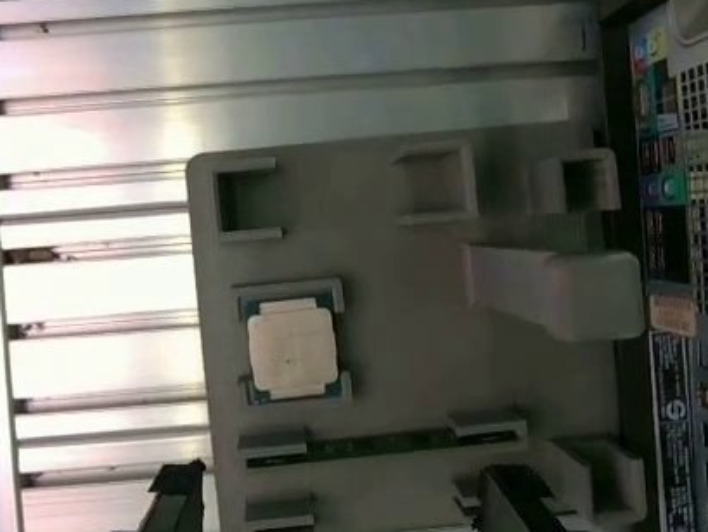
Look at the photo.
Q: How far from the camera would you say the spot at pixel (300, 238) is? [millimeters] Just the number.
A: 357
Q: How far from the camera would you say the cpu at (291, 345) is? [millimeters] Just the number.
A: 346
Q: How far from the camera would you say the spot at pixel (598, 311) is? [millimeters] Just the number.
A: 231
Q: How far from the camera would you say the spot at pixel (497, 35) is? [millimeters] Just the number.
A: 367
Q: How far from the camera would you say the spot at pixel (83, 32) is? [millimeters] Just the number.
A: 347
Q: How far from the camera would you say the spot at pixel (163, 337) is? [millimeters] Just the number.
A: 359
